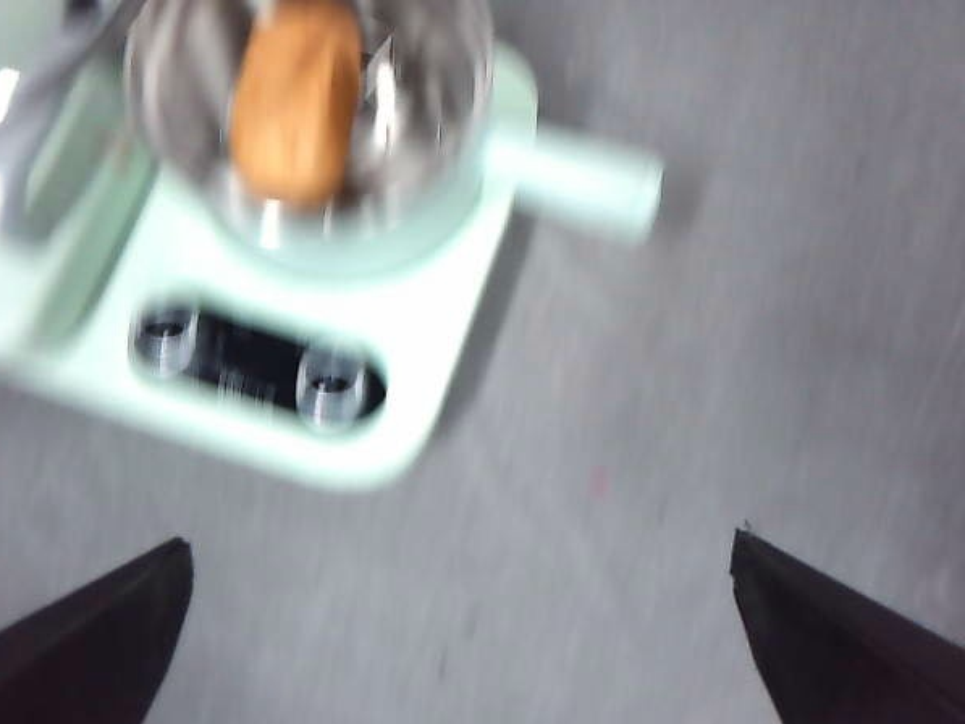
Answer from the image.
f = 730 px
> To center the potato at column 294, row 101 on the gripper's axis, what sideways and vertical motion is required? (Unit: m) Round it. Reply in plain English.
The sideways and vertical offset from the gripper's axis to the potato at column 294, row 101 is 0.07 meters left and 0.07 meters up.
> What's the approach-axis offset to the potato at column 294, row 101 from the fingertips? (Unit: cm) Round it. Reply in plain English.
Depth-wise, along the approach, the potato at column 294, row 101 lies in front of the fingers by 23 centimeters.
